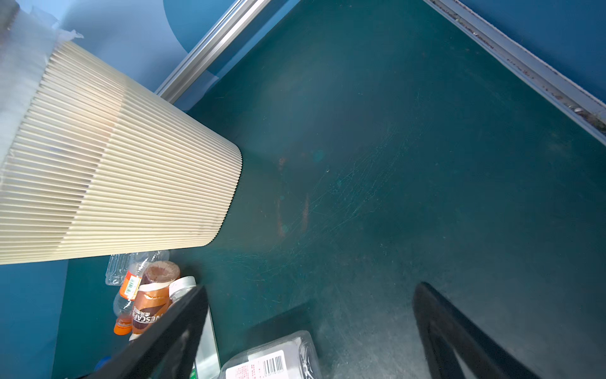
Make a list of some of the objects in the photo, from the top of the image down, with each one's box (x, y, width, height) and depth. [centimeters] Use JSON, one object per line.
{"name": "cream ribbed trash bin", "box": [0, 12, 242, 251], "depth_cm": 21.8}
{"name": "clear plastic container", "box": [105, 250, 64, 36], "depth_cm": 41.9}
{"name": "brown Nescafe bottle", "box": [131, 261, 49, 79], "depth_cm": 35.3}
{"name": "plastic bottle orange cap", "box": [114, 319, 18, 16], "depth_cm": 39.0}
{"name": "clear plastic container", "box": [219, 331, 103, 48], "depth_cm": 23.2}

